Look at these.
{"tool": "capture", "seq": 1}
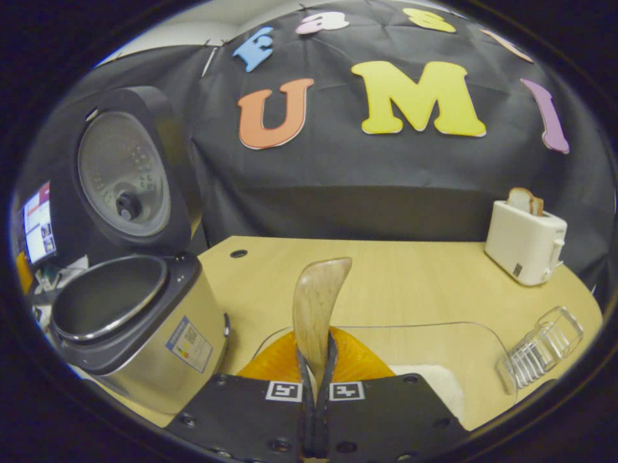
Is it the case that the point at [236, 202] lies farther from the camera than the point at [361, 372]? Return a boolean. true
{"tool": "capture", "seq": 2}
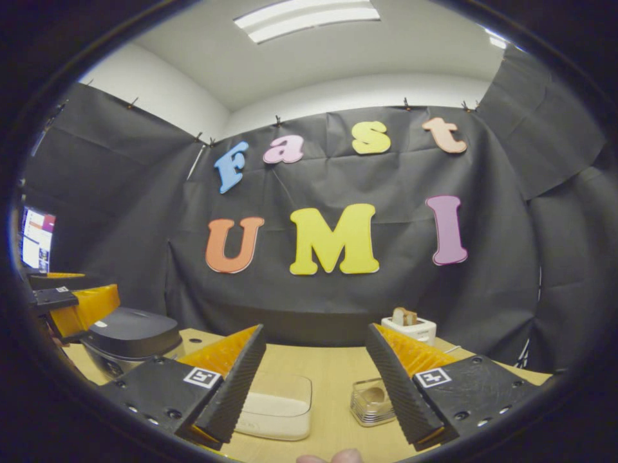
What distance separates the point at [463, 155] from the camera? 72.9 centimeters
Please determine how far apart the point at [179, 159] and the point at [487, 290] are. 191.1 centimeters
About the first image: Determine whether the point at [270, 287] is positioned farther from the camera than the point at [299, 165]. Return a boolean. false
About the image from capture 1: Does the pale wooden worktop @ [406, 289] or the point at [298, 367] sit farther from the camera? the pale wooden worktop @ [406, 289]
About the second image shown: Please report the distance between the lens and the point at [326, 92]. 184.9 centimeters
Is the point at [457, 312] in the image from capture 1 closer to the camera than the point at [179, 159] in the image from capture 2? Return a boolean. true
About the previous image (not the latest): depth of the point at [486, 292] 28.2 centimeters
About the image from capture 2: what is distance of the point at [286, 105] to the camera 195.8 centimeters
